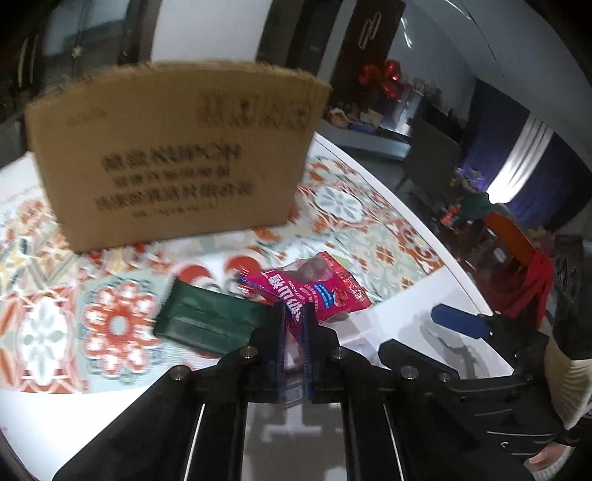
Along the camera's viewing axis, pixel (400,310) is 20.4 centimeters out.
Looking through the camera, pixel (125,351) is about 11.7 centimeters away.
The distance from the camera to pixel (124,390) is 9.8 centimeters.
The distance between the lens and pixel (299,446) is 10.8 centimeters.
Pixel (117,217) is at a depth of 14.4 centimeters.
Of the two, pixel (335,264) and pixel (198,121), the one nearest the camera is pixel (198,121).
Pixel (117,217) and pixel (335,264) are 17.9 centimeters apart.
